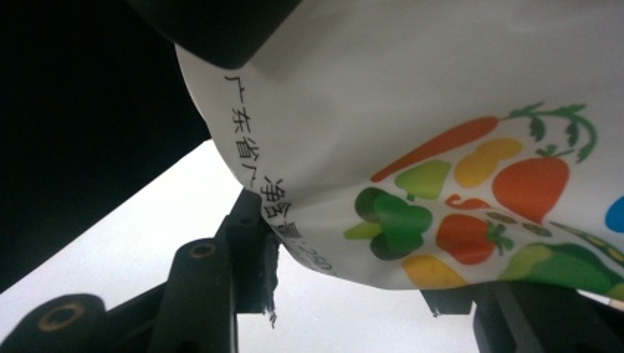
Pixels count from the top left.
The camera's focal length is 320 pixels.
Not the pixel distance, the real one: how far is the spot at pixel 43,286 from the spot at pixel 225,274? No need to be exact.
Around 35 cm, point to point.
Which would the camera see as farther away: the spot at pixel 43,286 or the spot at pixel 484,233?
The spot at pixel 43,286 is deeper.
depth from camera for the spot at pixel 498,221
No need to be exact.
The camera is 6 cm from the spot at pixel 498,221.
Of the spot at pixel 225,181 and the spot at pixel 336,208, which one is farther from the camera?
My answer is the spot at pixel 225,181.
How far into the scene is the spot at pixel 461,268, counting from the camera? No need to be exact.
Somewhere near 7 cm.
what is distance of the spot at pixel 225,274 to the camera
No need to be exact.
7 cm.
